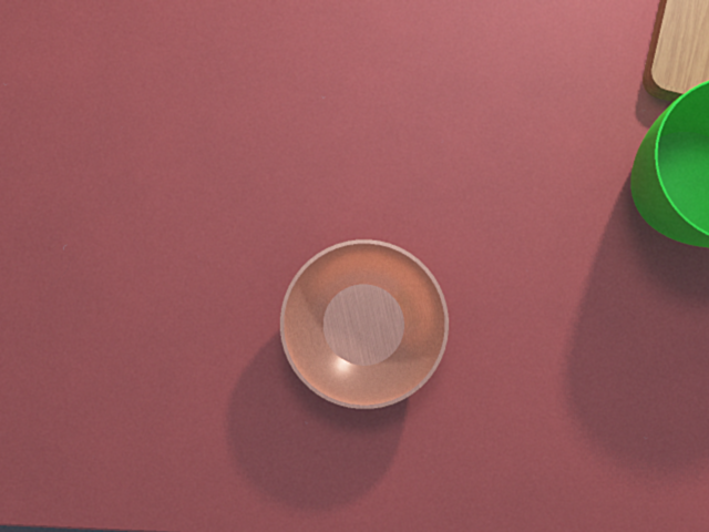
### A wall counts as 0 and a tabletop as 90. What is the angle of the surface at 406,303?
51°

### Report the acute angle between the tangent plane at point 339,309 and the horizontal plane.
0°

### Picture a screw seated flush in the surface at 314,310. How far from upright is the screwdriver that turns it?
41°

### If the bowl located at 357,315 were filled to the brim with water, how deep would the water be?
3.7 cm

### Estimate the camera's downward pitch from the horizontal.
83°

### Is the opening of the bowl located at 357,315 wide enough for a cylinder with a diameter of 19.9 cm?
no

